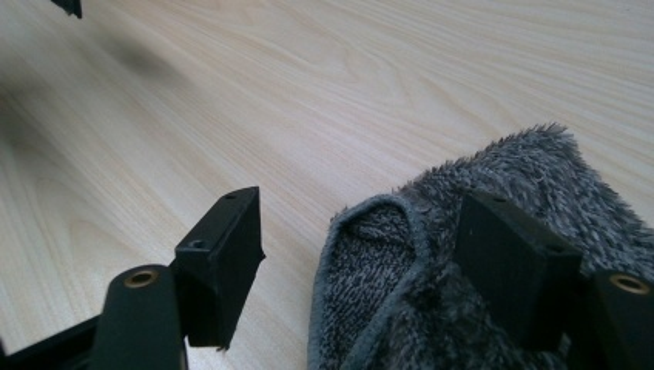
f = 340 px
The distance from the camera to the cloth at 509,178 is 12.2 cm.
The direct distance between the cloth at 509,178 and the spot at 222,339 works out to 10.9 cm.
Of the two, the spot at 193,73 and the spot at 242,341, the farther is the spot at 193,73.
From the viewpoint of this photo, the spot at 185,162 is 18.0 cm away.
